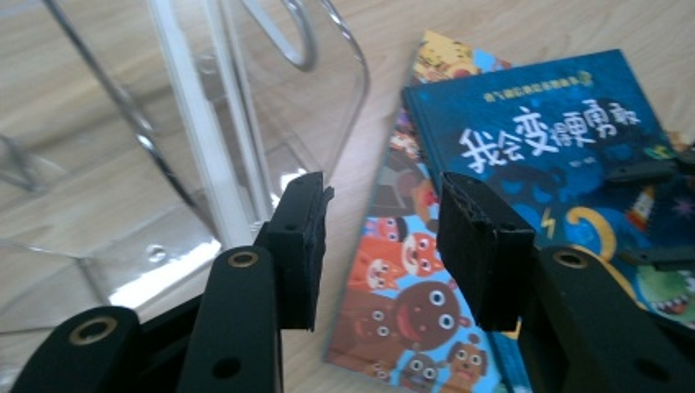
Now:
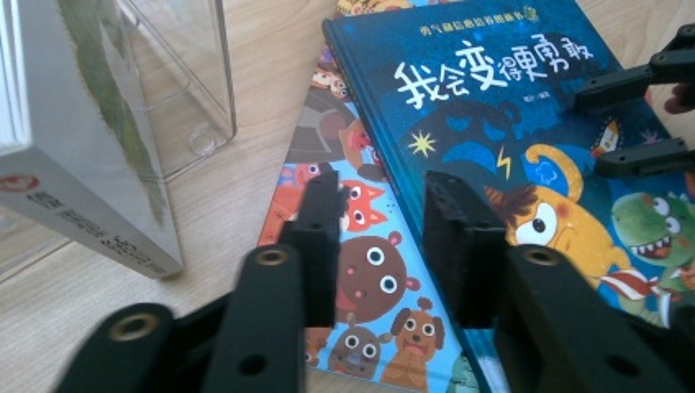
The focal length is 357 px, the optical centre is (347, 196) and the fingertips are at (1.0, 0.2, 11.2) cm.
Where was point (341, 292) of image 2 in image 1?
[408, 325]
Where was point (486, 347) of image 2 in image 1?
[521, 379]
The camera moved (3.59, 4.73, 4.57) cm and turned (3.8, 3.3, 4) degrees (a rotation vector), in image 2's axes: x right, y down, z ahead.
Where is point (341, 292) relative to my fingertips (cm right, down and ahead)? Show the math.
In image 1: (408, 325)
Lens distortion: small
With the camera's turn undone = (408, 325) rotated by (-3.8, -3.3, -4) degrees = (398, 347)
Shift in x = 398 - 341 = 57 px
Pixels from centre = 398 - 347 = 51 px
Depth = (focal length * move right - pixels from centre * move ahead) / shift = (357 * 3.59 - 51 * 4.57) / 57 = (1281.63 - 233.07) / 57 = 1048.56 / 57 = 18.4 cm
Right of the camera = (x - centre x) * depth / focal length = (341 - 347) * 18.4 / 357 = -0.3 cm
Down from the camera = (y - centre y) * depth / focal length = (292 - 196) * 18.4 / 357 = 4.9 cm
Offset = (right, down, depth) - fingertips = (-0.3, 4.9, 18.4) - (1.0, 0.2, 11.2) = (-1.3, 4.7, 7.2) cm
Is that point where the fingertips would close? no
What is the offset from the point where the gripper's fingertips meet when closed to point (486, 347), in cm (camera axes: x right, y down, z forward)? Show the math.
In image 1: (521, 379)
Lens distortion: small
With the camera's turn undone = (521, 379) rotated by (-3.8, -3.3, -4) degrees = (515, 392)
Shift in y = 392 - 347 = 45 px
Pixels from centre = 392 - 196 = 196 px
Depth = (focal length * move down - pixels from centre * move ahead) / shift = (357 * 4.73 - 196 * 4.57) / 45 = (1688.61 - 895.72) / 45 = 792.89 / 45 = 17.6 cm
Right of the camera = (x - centre x) * depth / focal length = (486 - 347) * 17.6 / 357 = 6.9 cm
Down from the camera = (y - centre y) * depth / focal length = (347 - 196) * 17.6 / 357 = 7.4 cm
Offset = (right, down, depth) - fingertips = (6.9, 7.4, 17.6) - (1.0, 0.2, 11.2) = (5.9, 7.2, 6.4) cm
Is that point where the fingertips would close? no
